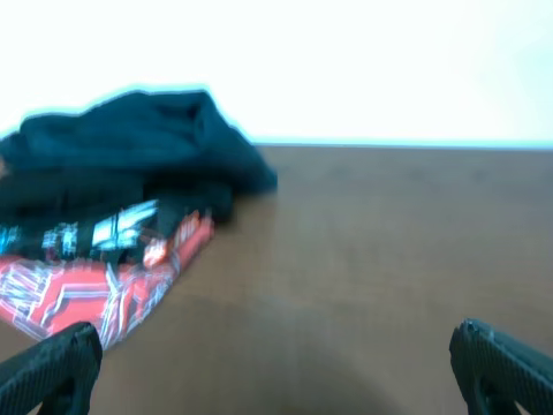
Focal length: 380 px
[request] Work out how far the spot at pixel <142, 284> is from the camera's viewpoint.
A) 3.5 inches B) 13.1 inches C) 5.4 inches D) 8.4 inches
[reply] B
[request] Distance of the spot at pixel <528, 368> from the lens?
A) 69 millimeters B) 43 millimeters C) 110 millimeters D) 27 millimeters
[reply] A
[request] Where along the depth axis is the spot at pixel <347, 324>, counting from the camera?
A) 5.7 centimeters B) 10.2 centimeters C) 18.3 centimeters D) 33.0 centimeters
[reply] D
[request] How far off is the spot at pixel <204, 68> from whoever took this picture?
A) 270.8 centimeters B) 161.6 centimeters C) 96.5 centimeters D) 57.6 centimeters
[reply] D
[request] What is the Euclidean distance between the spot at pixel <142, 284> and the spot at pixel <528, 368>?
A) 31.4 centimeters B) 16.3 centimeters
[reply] A
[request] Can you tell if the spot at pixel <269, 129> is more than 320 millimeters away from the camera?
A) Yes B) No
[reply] A
